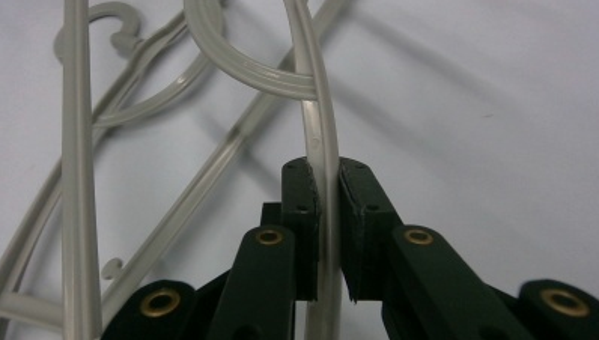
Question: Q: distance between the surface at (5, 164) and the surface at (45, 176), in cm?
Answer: 3.3 cm

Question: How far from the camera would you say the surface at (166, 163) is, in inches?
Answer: 7.3 in

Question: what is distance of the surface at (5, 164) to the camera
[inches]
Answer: 7.8 in

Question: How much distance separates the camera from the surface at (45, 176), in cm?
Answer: 19.1 cm

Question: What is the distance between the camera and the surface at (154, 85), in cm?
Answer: 20.9 cm

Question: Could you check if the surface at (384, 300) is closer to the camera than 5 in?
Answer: yes

